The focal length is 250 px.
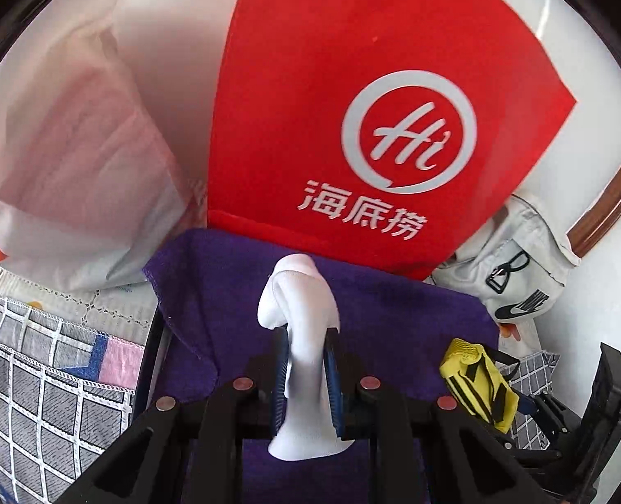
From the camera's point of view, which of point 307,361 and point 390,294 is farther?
point 390,294

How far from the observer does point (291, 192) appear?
6.54 inches

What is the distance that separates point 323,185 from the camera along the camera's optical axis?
160 mm

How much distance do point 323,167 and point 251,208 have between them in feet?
0.204

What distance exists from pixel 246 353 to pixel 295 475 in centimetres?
10.1

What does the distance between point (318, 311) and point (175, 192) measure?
0.466 ft

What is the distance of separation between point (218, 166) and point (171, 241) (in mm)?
64

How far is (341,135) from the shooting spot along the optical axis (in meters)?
0.131

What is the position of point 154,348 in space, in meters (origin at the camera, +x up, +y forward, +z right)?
(-0.060, 0.131, -0.100)

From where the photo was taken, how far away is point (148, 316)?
0.533 feet

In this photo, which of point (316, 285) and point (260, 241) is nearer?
point (316, 285)

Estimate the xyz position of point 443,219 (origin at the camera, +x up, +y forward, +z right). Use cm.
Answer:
(2.8, 17.9, 10.5)

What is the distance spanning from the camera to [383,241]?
0.201 metres

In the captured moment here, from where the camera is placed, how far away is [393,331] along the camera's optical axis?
0.744 ft

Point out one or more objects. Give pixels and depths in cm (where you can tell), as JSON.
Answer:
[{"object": "white plastic bag", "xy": [75, 150]}, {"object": "white sock", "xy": [304, 314], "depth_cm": 10.9}, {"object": "red paper bag", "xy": [370, 130], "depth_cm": 12.8}, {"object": "purple towel", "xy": [395, 310], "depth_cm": 23.4}, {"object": "pouch", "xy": [477, 380], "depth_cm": 17.8}]

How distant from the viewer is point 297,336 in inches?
4.12

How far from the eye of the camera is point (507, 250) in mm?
229

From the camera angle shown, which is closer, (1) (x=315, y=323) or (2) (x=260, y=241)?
(1) (x=315, y=323)
